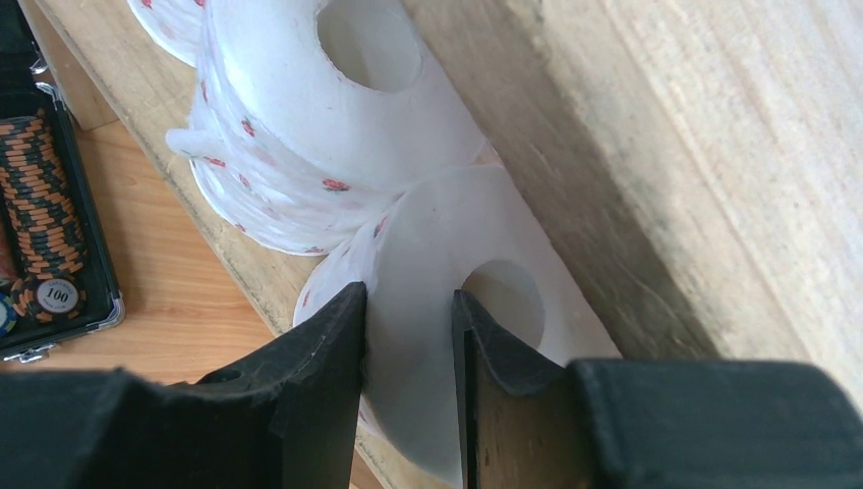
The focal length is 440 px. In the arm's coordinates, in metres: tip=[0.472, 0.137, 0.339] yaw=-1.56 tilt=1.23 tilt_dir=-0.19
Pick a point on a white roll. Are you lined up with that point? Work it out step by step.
White roll: at (459, 238)
Going straight down, the gripper lands at: (409, 294)
Gap right in the image ≈ 0.010 m
Gap up in the image ≈ 0.018 m
Image right, in the arm's axes = (cos(yaw), sin(yaw)) = (cos(-1.56), sin(-1.56)) = (0.011, -1.000)
Image up, in the arm's axes = (-sin(yaw), cos(yaw)) = (1.000, 0.011)
Move = gap right * image right + gap up * image up = 0.010 * (0.011, -1.000) + 0.018 * (1.000, 0.011) = (0.018, -0.010) m
New position = tip + move = (0.472, 0.137) + (0.018, -0.010) = (0.490, 0.127) m
Length of the move = sqrt(0.018^2 + (-0.010)^2) = 0.021 m
Lined up (within 0.02 m)? 0.021 >= 0.02, so no
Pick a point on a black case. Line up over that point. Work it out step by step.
Black case: at (27, 94)
Going straight down, the gripper lands at: (409, 294)
Gap right in the image ≈ -0.207 m
Gap up in the image ≈ 0.187 m
Image right, in the arm's axes = (cos(yaw), sin(yaw)) = (cos(-1.56), sin(-1.56)) = (0.011, -1.000)
Image up, in the arm's axes = (-sin(yaw), cos(yaw)) = (1.000, 0.011)
Move = gap right * image right + gap up * image up = -0.207 * (0.011, -1.000) + 0.187 * (1.000, 0.011) = (0.185, 0.209) m
New position = tip + move = (0.472, 0.137) + (0.185, 0.209) = (0.657, 0.346) m
Length of the move = sqrt(0.185^2 + 0.209^2) = 0.279 m
Lined up before the move (within 0.02 m)? 0.279 >= 0.02, so no
